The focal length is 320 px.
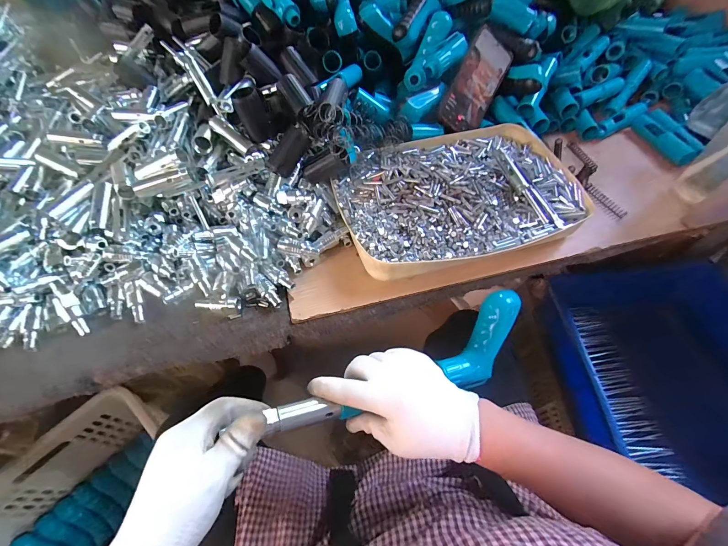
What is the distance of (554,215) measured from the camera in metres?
0.44

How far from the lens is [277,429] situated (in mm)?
279

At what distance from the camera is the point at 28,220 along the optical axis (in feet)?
1.49

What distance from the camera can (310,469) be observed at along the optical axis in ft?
1.59

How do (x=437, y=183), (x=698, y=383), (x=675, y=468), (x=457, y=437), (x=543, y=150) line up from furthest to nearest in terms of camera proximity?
(x=698, y=383)
(x=675, y=468)
(x=543, y=150)
(x=437, y=183)
(x=457, y=437)

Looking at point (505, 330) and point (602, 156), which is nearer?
point (505, 330)

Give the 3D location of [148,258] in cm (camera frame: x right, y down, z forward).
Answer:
(-27.4, -1.9, 41.1)

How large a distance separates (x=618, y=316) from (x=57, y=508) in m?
1.39

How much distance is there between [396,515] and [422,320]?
0.66m

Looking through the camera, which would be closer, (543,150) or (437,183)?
(437,183)

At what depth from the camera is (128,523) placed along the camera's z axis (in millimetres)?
219

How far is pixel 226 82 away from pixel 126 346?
402 mm

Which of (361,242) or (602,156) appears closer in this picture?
(361,242)

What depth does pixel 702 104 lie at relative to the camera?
52.1cm

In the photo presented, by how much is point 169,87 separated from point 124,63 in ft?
0.23

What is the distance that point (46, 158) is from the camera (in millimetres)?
492

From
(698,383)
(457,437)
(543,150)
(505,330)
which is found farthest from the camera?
(698,383)

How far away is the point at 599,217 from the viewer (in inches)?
20.67

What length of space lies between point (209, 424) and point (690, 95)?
1026mm

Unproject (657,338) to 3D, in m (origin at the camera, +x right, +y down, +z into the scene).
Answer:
(0.705, 0.157, 0.778)

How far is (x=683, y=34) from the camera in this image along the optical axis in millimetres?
651

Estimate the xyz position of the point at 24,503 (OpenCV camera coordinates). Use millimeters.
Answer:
(-655, 444, 624)

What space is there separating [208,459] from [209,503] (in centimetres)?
2.8
